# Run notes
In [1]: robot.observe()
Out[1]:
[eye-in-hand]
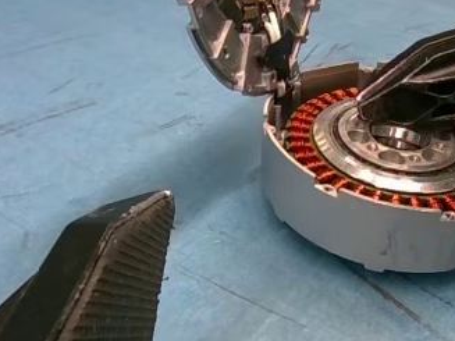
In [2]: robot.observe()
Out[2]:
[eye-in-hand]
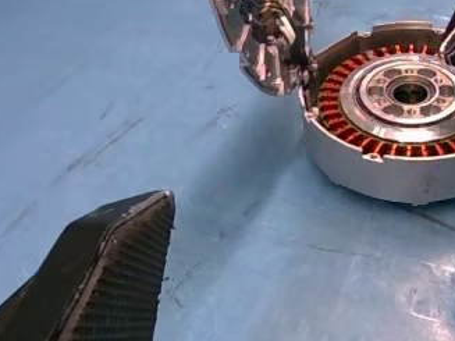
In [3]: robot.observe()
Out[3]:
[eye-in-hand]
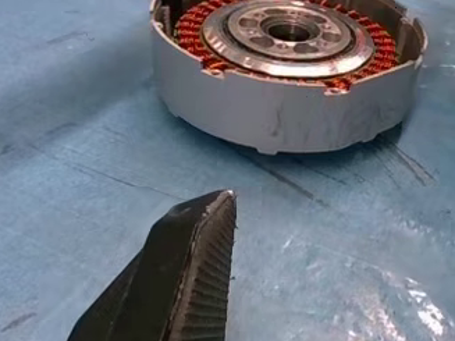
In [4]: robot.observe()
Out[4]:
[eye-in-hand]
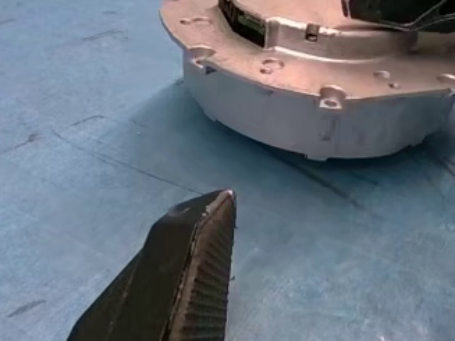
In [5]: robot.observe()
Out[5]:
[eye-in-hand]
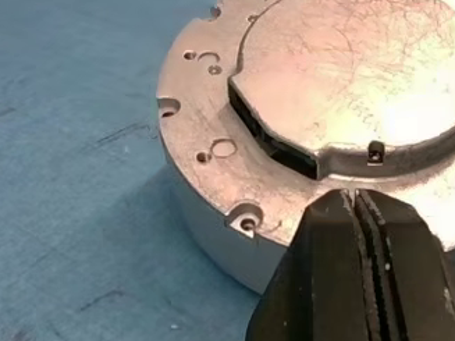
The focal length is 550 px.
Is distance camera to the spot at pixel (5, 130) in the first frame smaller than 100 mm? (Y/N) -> N.
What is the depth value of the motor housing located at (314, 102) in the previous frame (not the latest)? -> Roughly 135 mm.
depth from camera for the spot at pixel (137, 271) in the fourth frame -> It's 80 mm away.
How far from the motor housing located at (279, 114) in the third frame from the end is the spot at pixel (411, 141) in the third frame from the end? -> It's about 59 mm.
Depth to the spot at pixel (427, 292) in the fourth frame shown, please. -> Around 121 mm.
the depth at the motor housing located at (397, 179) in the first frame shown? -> It's about 160 mm away.
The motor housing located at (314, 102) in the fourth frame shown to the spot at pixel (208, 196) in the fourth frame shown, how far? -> About 42 mm, straight-line.
